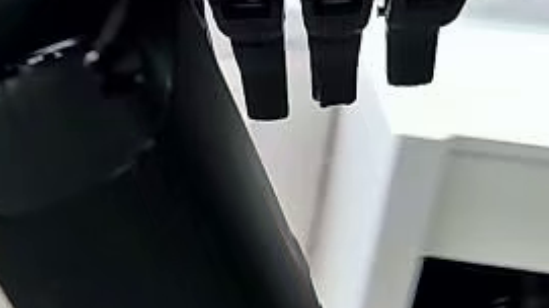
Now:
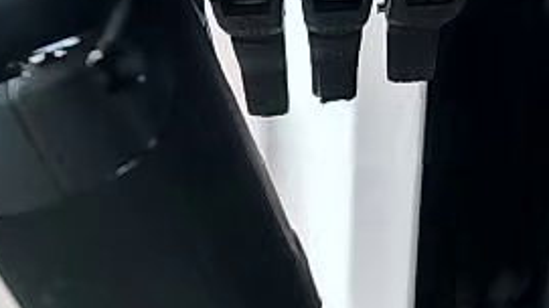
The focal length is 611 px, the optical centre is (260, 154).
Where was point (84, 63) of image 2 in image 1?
on the gripper
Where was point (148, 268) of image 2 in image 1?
on the gripper
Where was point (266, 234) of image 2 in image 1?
on the gripper
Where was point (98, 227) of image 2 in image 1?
on the gripper
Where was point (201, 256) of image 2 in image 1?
on the gripper
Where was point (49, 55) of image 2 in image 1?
on the gripper
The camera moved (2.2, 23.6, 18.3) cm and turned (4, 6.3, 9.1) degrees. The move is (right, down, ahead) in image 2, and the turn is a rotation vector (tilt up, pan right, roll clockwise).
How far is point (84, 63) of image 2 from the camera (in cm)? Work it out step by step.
In image 1: it moves with the camera, so can't triangulate
Depth by eye ≈ 6.0 cm
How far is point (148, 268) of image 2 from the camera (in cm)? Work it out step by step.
In image 1: it moves with the camera, so can't triangulate
Depth by eye ≈ 6.8 cm
